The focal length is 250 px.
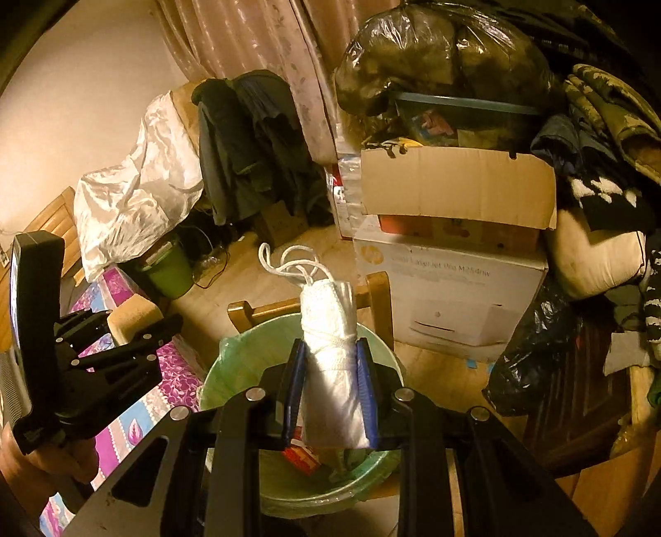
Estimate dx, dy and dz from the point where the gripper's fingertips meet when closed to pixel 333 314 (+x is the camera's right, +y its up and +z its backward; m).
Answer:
(0.001, 0.020, -0.003)

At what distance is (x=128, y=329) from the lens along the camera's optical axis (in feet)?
0.485

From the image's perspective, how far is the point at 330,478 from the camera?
285 mm

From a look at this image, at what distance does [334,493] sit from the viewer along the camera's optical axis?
17.1 cm

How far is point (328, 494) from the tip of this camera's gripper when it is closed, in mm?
161

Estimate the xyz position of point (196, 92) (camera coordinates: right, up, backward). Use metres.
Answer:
(-0.586, 0.836, -0.768)

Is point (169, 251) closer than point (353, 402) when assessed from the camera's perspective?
No

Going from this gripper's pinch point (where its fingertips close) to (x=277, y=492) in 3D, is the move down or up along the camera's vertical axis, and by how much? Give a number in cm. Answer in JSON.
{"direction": "down", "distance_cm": 20.7}

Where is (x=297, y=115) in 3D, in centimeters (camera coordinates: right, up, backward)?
(-14.6, 74.6, -95.9)

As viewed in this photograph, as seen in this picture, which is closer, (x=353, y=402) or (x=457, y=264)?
(x=353, y=402)

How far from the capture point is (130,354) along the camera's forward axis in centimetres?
12.4

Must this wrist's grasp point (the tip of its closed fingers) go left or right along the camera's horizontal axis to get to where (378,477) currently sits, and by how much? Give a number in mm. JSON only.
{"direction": "right", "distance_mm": 46}

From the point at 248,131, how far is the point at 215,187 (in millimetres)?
304

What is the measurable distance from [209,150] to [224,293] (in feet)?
2.496

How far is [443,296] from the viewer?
0.623 meters

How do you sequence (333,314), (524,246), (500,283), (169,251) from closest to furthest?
(333,314) → (524,246) → (500,283) → (169,251)

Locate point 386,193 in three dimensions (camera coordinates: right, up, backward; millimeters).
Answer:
(108, 168, -457)

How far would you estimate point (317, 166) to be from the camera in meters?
1.187

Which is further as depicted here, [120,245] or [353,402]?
[120,245]

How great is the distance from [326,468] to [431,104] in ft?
1.983

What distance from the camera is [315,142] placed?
3.370 feet

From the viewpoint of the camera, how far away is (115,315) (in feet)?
0.500

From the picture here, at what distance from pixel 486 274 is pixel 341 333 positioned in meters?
0.524

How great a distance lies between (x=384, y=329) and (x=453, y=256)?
26.4cm

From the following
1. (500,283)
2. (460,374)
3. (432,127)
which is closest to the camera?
(432,127)

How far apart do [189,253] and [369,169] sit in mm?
1387

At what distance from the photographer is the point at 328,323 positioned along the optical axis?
0.129 meters
